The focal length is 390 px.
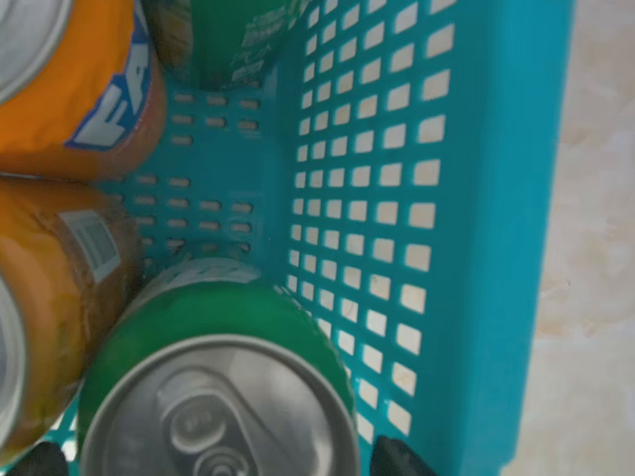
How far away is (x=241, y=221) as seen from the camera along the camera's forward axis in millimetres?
184

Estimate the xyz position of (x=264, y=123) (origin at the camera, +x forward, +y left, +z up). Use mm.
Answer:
(182, 26, 50)

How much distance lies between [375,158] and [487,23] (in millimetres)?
44

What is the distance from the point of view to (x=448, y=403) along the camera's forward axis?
0.346 feet

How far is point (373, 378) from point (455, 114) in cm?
7.5

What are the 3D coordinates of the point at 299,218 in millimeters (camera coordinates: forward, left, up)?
(175, 10, 8)

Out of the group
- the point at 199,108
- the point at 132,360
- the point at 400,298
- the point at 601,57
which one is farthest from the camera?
the point at 601,57

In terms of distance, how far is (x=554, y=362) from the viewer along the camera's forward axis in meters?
0.24

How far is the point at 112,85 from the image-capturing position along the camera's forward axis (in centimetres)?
7.7

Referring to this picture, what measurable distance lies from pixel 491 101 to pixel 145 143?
107mm

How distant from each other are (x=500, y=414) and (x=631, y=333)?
19.6 centimetres

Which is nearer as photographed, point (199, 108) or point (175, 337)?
point (175, 337)

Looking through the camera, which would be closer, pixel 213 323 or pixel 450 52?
pixel 213 323

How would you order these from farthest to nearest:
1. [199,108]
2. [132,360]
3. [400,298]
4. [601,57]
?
[601,57], [199,108], [400,298], [132,360]

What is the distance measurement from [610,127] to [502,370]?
190mm

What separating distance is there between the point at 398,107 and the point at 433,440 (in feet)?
0.28

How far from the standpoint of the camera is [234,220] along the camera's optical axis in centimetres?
18.3

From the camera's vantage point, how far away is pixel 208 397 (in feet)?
0.24

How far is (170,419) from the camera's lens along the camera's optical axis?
72 mm

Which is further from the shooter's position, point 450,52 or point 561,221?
point 561,221

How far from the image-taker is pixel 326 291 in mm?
156

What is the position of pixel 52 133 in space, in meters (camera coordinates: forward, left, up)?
(0.071, 0.056, 0.020)

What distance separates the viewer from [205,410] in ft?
0.24
